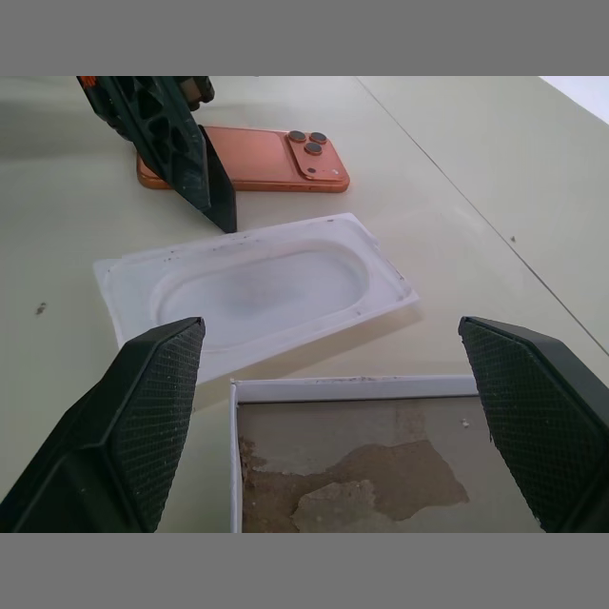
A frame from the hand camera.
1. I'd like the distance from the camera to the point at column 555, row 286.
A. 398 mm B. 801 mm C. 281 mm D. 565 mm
C
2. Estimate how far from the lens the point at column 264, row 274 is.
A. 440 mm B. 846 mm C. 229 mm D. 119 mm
C
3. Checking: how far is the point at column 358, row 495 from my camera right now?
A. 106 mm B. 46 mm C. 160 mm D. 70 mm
C
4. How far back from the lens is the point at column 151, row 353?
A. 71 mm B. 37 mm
A
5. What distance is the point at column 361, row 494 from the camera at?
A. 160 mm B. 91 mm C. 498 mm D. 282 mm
A
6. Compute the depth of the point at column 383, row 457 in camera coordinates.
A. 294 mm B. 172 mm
B
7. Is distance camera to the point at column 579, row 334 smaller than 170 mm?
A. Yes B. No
B
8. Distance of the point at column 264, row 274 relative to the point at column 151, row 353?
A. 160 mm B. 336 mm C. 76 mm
A
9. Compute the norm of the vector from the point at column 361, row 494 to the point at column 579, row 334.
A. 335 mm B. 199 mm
B
